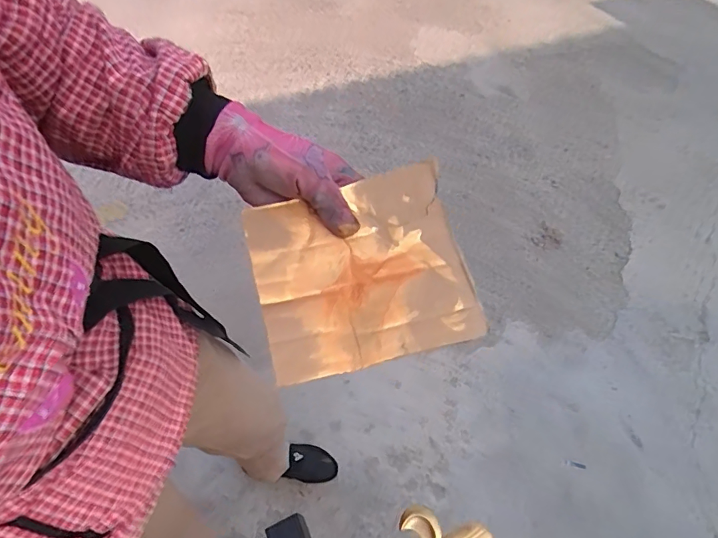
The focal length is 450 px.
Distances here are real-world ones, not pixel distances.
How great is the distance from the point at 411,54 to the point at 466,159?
682 mm

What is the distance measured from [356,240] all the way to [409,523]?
254 millimetres

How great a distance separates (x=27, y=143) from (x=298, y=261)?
17.2 cm

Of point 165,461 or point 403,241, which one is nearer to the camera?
point 403,241

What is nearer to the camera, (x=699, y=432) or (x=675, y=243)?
(x=699, y=432)

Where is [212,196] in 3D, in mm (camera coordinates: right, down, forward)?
(-511, -254, 1570)

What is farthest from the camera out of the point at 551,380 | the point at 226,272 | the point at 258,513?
the point at 226,272

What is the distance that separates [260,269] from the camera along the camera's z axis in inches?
12.79

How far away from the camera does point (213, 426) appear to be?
2.052ft

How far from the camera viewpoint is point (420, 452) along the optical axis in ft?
3.655

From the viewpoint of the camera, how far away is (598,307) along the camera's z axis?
1.334m

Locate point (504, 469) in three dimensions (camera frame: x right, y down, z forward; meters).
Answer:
(0.348, 0.479, 1.075)

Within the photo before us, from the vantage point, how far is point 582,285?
53.70 inches

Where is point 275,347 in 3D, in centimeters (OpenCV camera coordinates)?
(-5.5, 5.2, 29.9)

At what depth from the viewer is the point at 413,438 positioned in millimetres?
1133

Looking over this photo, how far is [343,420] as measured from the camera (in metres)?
1.174

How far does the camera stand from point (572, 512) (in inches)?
40.04

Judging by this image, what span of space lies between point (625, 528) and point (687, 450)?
0.883ft

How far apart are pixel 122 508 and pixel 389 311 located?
27.2 centimetres

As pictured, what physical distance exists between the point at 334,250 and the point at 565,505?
1008 millimetres

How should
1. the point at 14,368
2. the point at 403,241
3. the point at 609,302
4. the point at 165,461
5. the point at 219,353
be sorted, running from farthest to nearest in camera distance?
the point at 609,302, the point at 219,353, the point at 165,461, the point at 403,241, the point at 14,368

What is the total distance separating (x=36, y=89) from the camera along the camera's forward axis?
0.974 feet

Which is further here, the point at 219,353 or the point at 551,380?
the point at 551,380
